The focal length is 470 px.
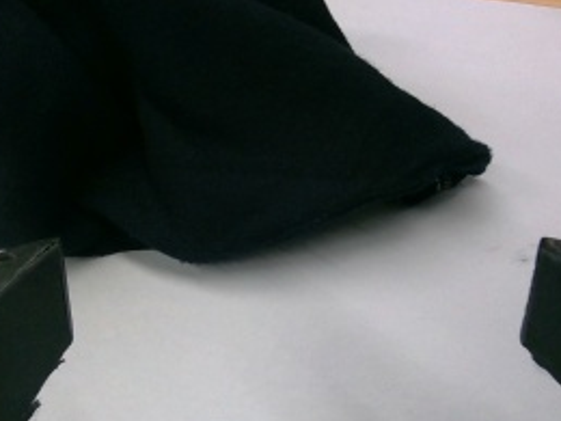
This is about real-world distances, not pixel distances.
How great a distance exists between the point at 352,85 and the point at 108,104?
0.381 ft

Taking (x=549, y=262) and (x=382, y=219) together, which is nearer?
(x=549, y=262)

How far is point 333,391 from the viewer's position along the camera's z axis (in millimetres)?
171

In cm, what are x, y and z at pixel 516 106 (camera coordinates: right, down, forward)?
(13.2, -5.8, 27.2)

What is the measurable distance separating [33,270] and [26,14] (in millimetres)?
179

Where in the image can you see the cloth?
(195, 124)

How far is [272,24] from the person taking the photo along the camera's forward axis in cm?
19.7

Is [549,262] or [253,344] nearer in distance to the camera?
[549,262]

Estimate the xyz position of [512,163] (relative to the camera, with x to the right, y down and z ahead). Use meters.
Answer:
(0.115, -0.023, 0.240)

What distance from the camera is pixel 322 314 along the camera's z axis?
0.20m

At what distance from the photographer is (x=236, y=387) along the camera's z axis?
0.18 meters

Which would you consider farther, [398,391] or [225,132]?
[225,132]

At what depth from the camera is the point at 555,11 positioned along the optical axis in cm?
34.1

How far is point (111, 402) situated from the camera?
18.1 cm

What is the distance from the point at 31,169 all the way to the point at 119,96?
0.05 meters

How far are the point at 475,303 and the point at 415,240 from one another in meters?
0.04

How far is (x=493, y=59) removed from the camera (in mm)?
312

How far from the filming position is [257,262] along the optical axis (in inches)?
8.73
